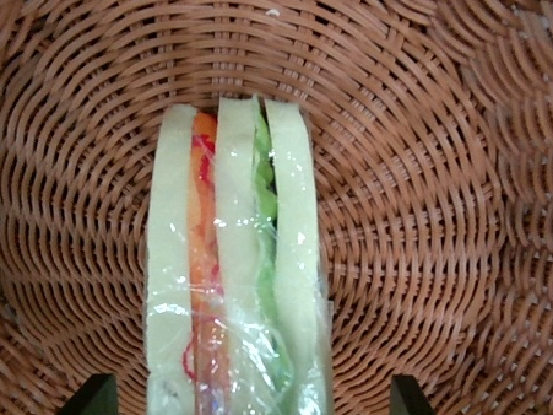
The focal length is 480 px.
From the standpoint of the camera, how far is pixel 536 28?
0.13 metres

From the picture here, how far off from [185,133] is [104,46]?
5.2 centimetres

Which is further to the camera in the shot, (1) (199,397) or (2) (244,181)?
(2) (244,181)

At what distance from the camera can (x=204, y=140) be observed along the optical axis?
15.2 centimetres

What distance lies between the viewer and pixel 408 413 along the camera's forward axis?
0.12m

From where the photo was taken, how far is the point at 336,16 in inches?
6.42

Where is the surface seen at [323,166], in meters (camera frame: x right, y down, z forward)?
(0.018, -0.015, 0.178)

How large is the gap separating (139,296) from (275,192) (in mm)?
96

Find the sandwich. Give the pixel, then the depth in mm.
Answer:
[234, 335], 126 mm

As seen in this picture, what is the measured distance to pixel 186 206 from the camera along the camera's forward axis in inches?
5.60

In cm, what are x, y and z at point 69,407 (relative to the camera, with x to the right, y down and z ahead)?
(-5.5, 5.3, 12.5)

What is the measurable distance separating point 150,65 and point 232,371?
0.11 meters

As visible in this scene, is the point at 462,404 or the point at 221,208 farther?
the point at 462,404

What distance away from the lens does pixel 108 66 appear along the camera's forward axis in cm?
18.0

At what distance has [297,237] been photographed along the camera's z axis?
0.14m

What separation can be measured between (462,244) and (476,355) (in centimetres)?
5.0

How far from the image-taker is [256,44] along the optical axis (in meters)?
0.17
